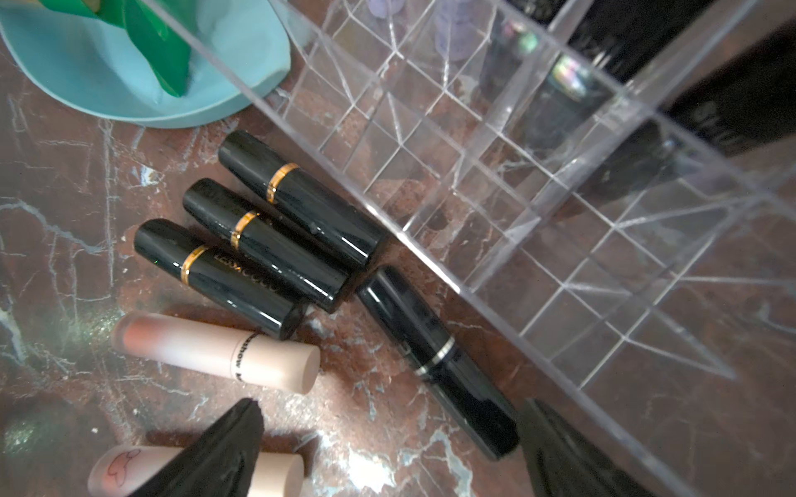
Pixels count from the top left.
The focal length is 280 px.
(1) How long is the glossy black lipstick tube at (211,271), as best you can tell? Report lengths in cm. Roughly is fine.
Solution: 8 cm
(2) Kindly provide the distance between the teal dish at (78,56) and the glossy black lipstick tube at (211,271). Report lengths in cm. Roughly is fine.
Solution: 14 cm
